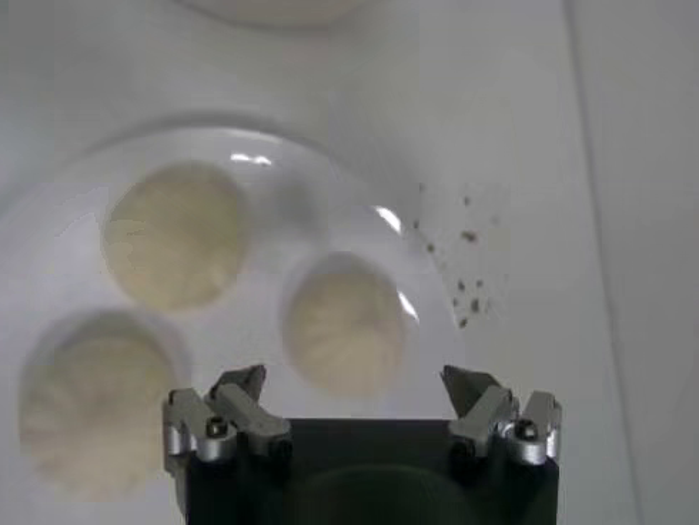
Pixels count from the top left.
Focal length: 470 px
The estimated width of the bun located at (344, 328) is 8 cm.
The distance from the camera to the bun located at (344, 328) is 32 cm.
